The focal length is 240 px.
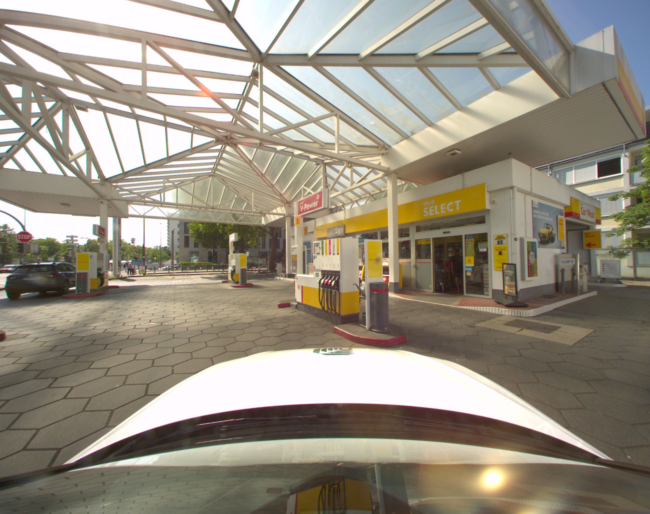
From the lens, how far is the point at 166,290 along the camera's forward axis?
13200 mm

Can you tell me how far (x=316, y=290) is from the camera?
248 inches

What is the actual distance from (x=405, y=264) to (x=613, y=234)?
17171 mm

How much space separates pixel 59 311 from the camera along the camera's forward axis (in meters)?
7.58

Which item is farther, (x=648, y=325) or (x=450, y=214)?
(x=450, y=214)

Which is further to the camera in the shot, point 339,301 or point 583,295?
point 583,295

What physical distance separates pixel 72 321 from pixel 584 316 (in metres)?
13.0

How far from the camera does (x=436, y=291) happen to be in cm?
948

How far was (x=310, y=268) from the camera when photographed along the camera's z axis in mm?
7145

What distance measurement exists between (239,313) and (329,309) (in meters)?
2.83

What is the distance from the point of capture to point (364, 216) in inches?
487

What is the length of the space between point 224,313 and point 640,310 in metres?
11.6

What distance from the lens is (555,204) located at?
952 cm

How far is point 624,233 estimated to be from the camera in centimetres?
1641

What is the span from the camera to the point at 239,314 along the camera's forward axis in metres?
6.85

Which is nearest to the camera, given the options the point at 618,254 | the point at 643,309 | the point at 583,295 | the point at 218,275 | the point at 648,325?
the point at 648,325

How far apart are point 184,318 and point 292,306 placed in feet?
9.58

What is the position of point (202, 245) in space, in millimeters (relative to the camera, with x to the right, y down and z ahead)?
(-32612, -2623, 62728)

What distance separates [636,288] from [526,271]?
8.87 metres

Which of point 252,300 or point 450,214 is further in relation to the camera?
point 252,300

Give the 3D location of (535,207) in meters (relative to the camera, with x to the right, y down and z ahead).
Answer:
(7.14, -1.63, 8.44)

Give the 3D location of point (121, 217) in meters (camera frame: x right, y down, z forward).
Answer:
(-15.82, -2.84, 18.50)

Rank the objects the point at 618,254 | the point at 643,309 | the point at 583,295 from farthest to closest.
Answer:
the point at 618,254, the point at 583,295, the point at 643,309
